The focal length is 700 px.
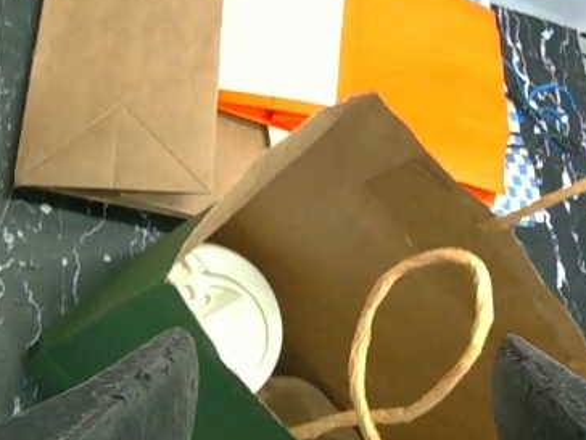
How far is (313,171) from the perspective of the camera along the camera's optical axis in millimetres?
315

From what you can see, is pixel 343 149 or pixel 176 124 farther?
pixel 176 124

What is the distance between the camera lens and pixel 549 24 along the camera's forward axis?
79.4cm

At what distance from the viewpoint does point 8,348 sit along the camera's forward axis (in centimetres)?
42.4

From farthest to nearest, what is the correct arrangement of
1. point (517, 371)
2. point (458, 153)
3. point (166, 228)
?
1. point (458, 153)
2. point (166, 228)
3. point (517, 371)

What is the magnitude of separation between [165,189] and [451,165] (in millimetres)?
241

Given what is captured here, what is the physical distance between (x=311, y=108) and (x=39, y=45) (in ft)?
0.594

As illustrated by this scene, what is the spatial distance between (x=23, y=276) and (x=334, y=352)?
19.6cm

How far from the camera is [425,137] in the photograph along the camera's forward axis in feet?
1.821

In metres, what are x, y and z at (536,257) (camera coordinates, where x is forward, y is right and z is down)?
(0.676, 0.244, 0.037)

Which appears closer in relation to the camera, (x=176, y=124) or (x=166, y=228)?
(x=176, y=124)

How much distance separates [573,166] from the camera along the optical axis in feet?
2.446

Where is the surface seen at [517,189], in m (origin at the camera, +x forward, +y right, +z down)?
(0.622, 0.205, -0.028)

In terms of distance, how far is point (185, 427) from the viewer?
14.0 cm

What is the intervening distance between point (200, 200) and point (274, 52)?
0.125 meters

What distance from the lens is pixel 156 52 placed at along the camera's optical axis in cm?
47.4

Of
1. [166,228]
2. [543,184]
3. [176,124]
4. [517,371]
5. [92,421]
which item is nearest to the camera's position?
[92,421]

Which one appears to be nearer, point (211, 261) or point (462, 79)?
point (211, 261)

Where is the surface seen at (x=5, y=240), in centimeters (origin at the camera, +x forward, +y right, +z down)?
(44.2, -17.5, 1.4)

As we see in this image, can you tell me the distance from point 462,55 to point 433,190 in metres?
0.367

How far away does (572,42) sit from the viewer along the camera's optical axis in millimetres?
807

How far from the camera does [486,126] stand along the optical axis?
58.8 centimetres

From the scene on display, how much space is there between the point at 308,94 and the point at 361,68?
0.076 m
